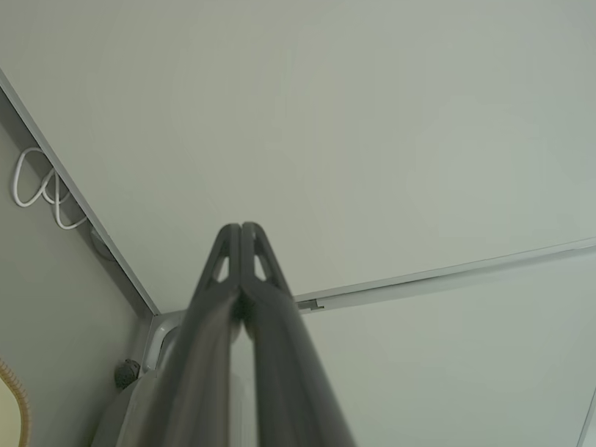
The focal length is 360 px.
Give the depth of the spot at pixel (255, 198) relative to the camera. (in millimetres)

About 754 millimetres from the camera.

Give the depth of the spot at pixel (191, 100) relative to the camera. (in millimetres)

About 620 millimetres from the camera.

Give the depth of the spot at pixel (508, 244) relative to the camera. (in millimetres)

About 876 millimetres from the camera.

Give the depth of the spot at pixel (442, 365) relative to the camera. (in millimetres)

About 1135 millimetres from the camera.

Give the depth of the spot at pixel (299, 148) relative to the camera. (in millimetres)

About 697 millimetres from the camera.

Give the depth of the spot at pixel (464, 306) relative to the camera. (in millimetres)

About 985 millimetres from the camera.

